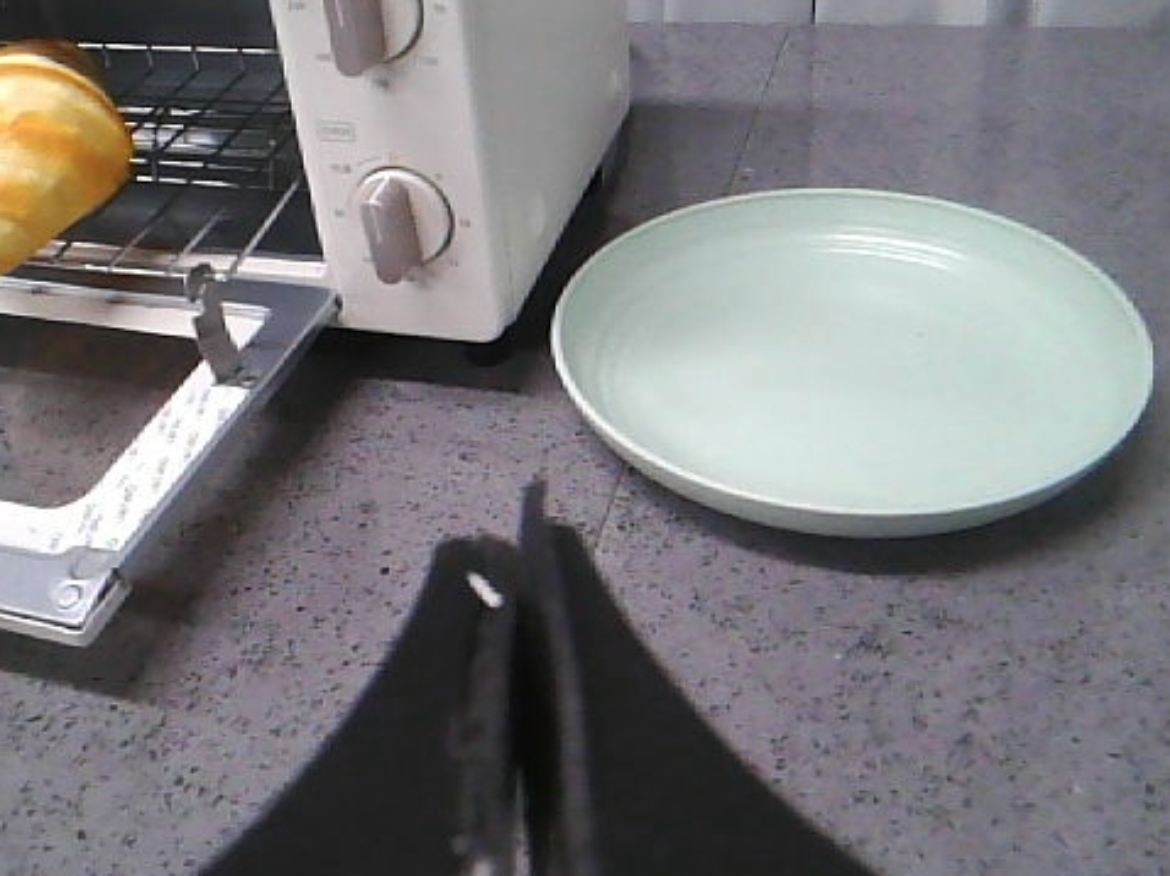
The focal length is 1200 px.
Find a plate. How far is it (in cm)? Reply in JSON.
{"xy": [848, 363], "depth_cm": 43.7}
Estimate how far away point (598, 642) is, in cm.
9.0
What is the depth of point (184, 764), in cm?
32.3
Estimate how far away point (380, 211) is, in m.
0.392
